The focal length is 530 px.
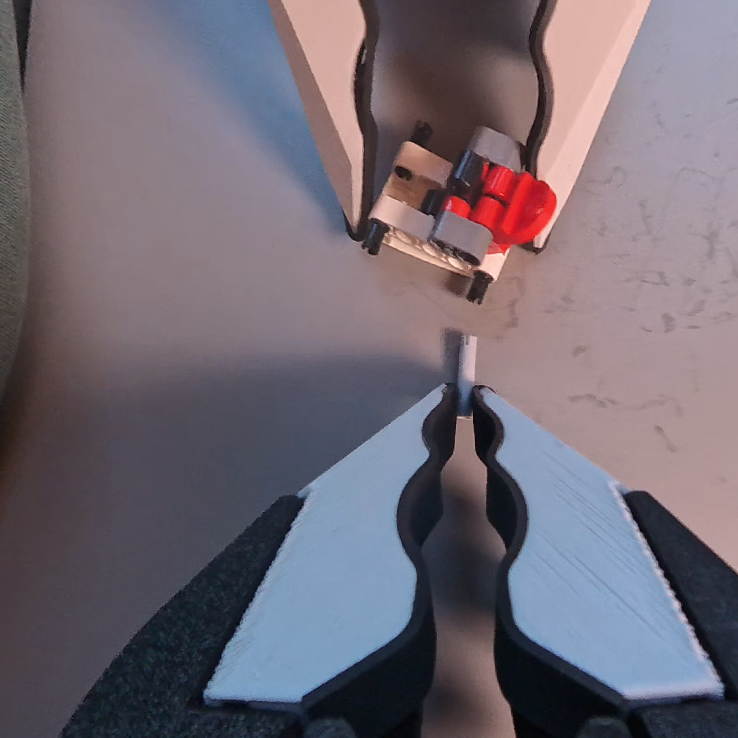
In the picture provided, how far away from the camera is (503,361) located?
0.506 ft

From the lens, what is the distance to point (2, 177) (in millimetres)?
167

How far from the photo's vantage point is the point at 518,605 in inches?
2.67

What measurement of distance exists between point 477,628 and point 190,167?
0.165m

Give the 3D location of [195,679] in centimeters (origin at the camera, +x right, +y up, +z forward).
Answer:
(-2.0, -3.9, 6.6)

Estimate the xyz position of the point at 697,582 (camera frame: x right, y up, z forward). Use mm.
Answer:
(49, -31, 66)

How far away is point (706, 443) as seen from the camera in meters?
0.135

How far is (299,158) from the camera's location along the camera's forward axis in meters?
0.184

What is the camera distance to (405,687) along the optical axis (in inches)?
2.61

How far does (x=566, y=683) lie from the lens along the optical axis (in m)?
0.058

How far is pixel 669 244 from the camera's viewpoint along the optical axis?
0.152m

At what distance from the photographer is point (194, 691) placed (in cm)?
6.4

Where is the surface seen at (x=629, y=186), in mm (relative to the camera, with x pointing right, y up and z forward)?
(82, 55, 159)
